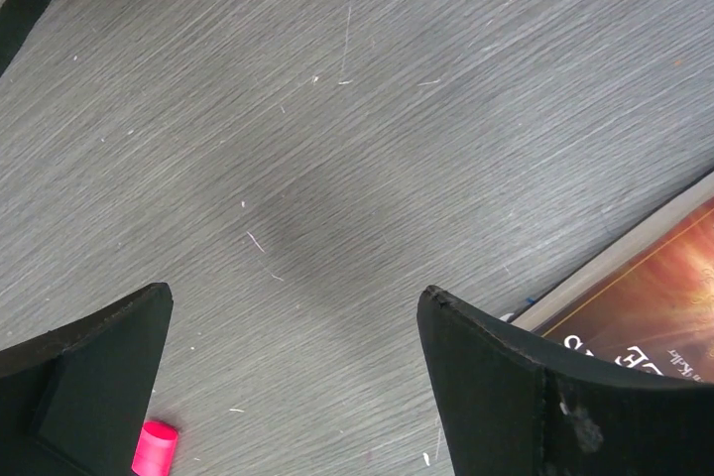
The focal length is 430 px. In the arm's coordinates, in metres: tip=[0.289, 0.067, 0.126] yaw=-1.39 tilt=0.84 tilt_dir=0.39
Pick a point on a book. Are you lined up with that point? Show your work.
Book: at (633, 312)
Going straight down, the gripper lands at: (337, 262)
Gap right in the picture ≈ 0.156 m
Gap up in the picture ≈ -0.022 m
Picture right, in the arm's axes = (cos(yaw), sin(yaw)) = (cos(-1.39), sin(-1.39)) = (0.180, -0.984)
Picture up, in the arm's axes = (-sin(yaw), cos(yaw)) = (0.984, 0.180)
Move = gap right × picture right + gap up × picture up = 0.156 × (0.180, -0.984) + (-0.022) × (0.984, 0.180) = (0.006, -0.157) m
New position = tip + move = (0.289, 0.067) + (0.006, -0.157) = (0.295, -0.090) m
Distance to move = √(0.006² + (-0.157)²) = 0.157 m
Lined up (within 0.02 m)? 0.157 ≥ 0.02, so no
